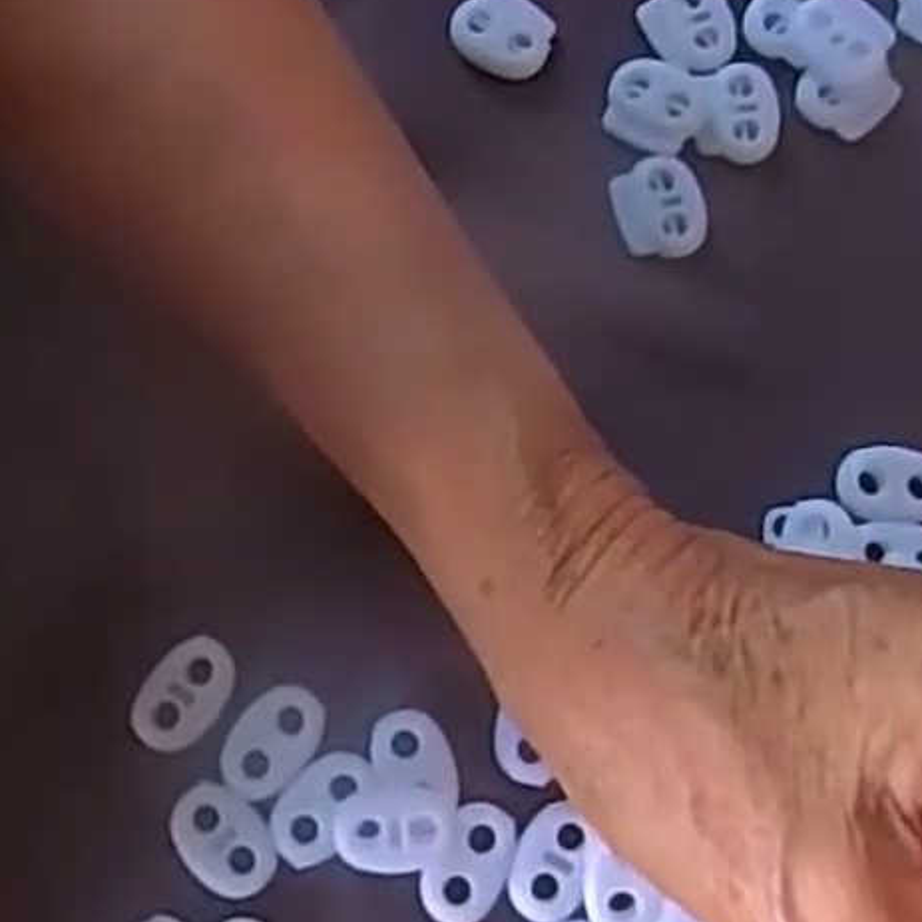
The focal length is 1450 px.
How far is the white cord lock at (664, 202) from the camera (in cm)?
31.1
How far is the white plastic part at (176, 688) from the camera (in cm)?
28.2
